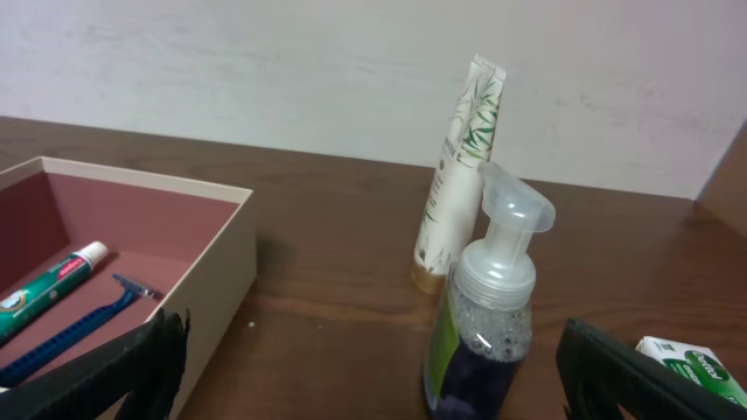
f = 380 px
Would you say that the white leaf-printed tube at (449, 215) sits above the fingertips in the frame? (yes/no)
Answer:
yes
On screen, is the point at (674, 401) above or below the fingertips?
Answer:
below
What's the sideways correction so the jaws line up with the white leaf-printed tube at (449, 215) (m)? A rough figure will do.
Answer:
right 0.06 m
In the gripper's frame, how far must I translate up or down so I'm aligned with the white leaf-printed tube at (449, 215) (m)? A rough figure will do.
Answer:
down 0.06 m
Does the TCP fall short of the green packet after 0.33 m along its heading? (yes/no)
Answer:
no
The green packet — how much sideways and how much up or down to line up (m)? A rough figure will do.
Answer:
right 0.24 m, down 0.15 m
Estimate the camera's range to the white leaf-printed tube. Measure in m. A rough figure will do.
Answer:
0.31 m
